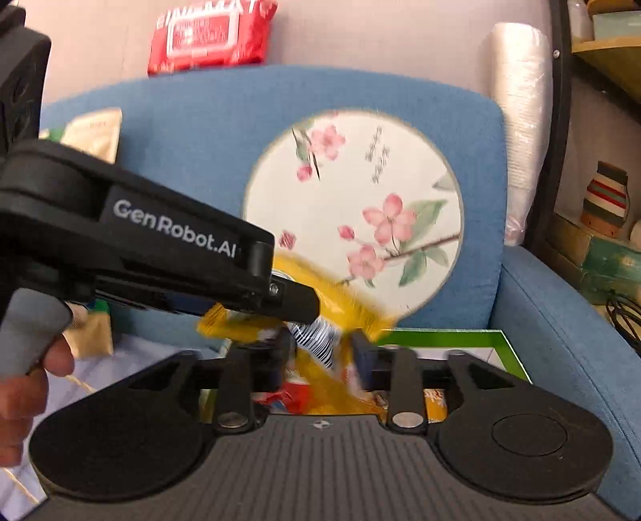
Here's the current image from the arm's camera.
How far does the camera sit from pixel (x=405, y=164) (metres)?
It's about 0.258 metres away.
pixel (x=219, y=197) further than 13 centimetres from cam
yes
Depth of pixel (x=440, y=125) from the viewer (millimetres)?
Roughly 290 millimetres from the viewpoint.
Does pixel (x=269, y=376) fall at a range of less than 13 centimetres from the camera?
yes
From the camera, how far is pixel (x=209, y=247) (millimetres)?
Approximately 90 millimetres.
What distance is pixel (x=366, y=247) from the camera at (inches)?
11.3 inches from the camera.
